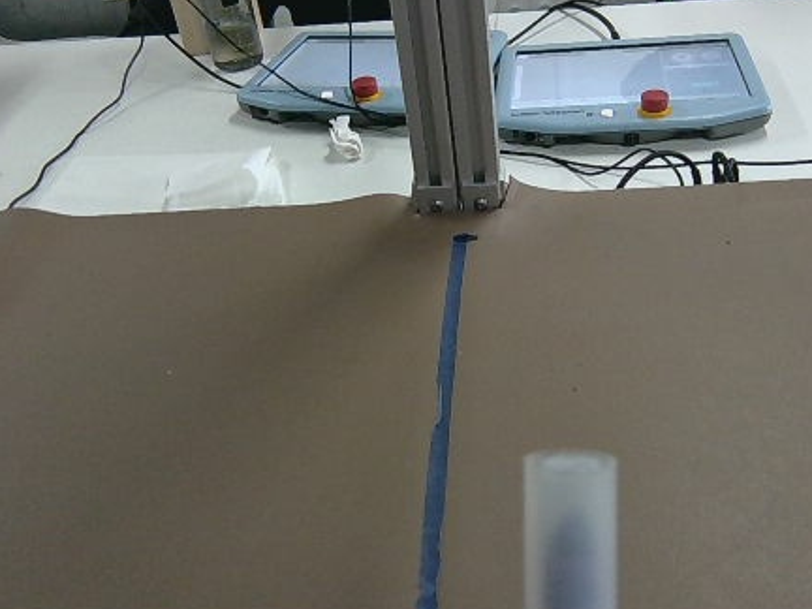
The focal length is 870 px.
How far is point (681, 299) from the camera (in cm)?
54.8
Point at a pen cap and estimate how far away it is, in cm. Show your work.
Location: (570, 527)
Edges: (525, 573), (615, 573)
Size in the image = 615 − 525 = 90 px
Physical size ≈ 1.4 cm
Depth = focal length × physical size ÷ size in the image = 870 × 1.4 ÷ 90 = 13.5 cm
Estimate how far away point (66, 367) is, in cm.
53.8
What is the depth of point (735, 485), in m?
0.427
